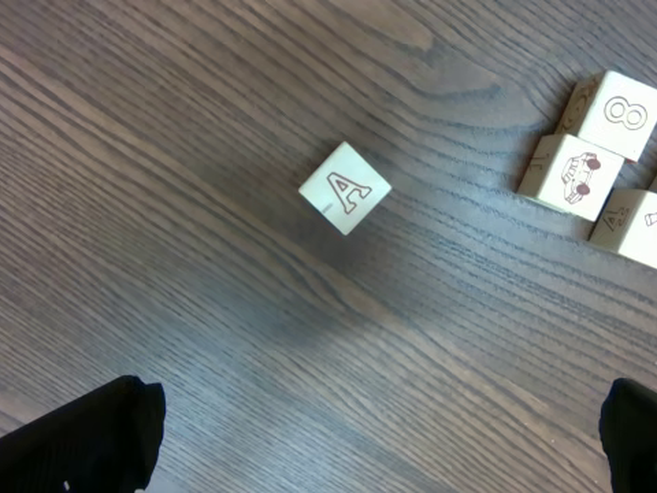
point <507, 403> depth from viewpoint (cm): 23.7
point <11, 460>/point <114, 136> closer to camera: point <11, 460>
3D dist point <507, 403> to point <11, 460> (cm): 23.1
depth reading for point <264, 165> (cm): 22.4
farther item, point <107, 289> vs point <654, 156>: point <107, 289>
